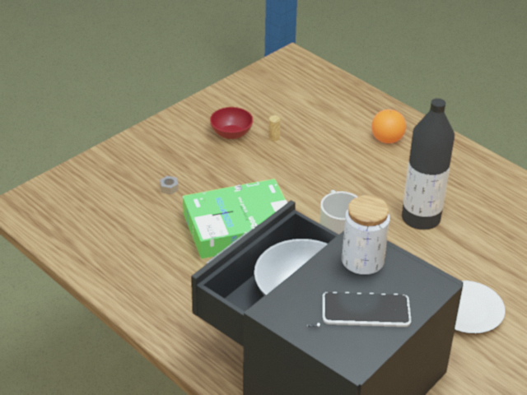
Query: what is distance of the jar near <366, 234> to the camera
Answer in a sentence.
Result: It's 186cm away.
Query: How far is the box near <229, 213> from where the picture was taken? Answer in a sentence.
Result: I'd estimate 232cm.
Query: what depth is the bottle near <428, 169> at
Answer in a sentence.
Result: The bottle near <428, 169> sits about 226cm away.
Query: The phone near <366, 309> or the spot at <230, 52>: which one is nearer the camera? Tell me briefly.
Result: The phone near <366, 309>, it seems.
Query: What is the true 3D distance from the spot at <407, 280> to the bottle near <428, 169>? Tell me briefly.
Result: ~41cm
